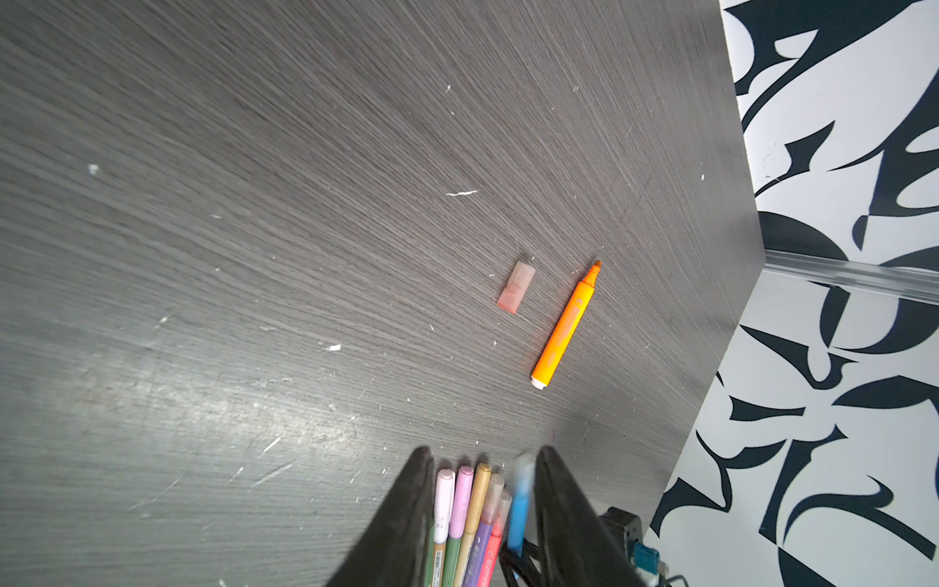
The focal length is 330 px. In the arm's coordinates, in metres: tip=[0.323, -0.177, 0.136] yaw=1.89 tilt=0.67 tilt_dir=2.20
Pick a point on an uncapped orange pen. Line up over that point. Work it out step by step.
Uncapped orange pen: pixel (563, 328)
Spot straight below the gripper: (347, 325)
Offset right in the picture ≈ 0.180 m
Offset up in the picture ≈ -0.045 m
Picture right, in the arm's axes = (cos(yaw), sin(yaw)) = (cos(1.89), sin(1.89)) = (-0.314, 0.949)
Picture up, in the arm's axes = (-sin(yaw), cos(yaw)) = (-0.949, -0.314)
Move = offset right · picture right + offset up · picture up = 0.180 · (-0.314, 0.949) + (-0.045) · (-0.949, -0.314) = (-0.014, 0.185) m
Target = tip + move = (0.323, -0.177) + (-0.014, 0.185) = (0.309, 0.008) m
Length of the move = √((-0.014)² + 0.185²) = 0.186 m
Already lined up (within 0.02 m)? 0.186 ≥ 0.02, so no
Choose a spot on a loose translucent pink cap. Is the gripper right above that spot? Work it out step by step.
Loose translucent pink cap: pixel (517, 287)
Spot straight below the gripper: (347, 325)
Offset right in the picture ≈ 0.120 m
Offset up in the picture ≈ 0.003 m
Picture right, in the arm's axes = (cos(yaw), sin(yaw)) = (cos(1.89), sin(1.89)) = (-0.314, 0.949)
Picture up, in the arm's axes = (-sin(yaw), cos(yaw)) = (-0.949, -0.314)
Move = offset right · picture right + offset up · picture up = 0.120 · (-0.314, 0.949) + 0.003 · (-0.949, -0.314) = (-0.041, 0.113) m
Target = tip + move = (0.323, -0.177) + (-0.041, 0.113) = (0.282, -0.064) m
Length of the move = √((-0.041)² + 0.113²) = 0.120 m
Lined up (within 0.02 m)? 0.120 ≥ 0.02, so no
